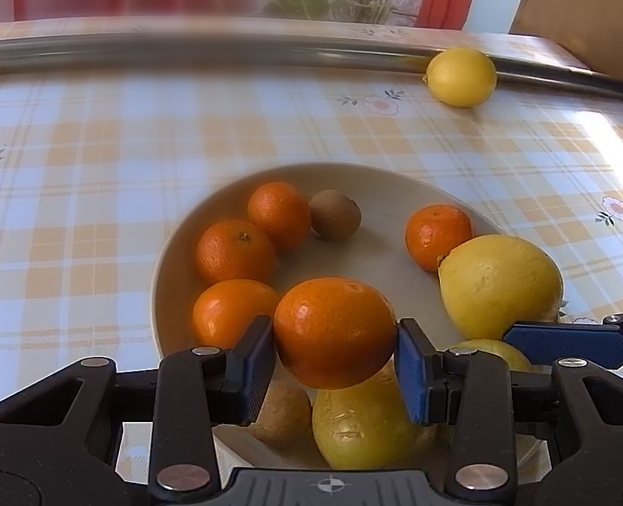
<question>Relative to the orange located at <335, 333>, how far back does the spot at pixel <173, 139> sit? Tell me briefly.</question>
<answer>Something like 7.5 inches.</answer>
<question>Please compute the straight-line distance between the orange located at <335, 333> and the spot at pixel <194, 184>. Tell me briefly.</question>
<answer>It's about 7.6 inches.</answer>
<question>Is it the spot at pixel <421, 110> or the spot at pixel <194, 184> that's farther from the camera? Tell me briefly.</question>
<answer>The spot at pixel <421, 110> is further away.</answer>
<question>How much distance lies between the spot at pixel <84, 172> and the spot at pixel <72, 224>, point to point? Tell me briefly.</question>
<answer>Around 1.8 inches, point to point.</answer>
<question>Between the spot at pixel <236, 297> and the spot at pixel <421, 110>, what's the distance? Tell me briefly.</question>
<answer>Straight line: 11.1 inches.</answer>
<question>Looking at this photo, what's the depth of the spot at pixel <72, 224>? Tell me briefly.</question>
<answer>Maybe 10.3 inches.</answer>
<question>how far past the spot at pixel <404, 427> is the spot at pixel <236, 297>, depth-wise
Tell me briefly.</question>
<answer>It's 1.5 inches deeper.</answer>
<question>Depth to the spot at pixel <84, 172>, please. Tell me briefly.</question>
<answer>11.5 inches.</answer>
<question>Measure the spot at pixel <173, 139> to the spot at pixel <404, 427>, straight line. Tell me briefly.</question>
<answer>Close to 9.7 inches.</answer>
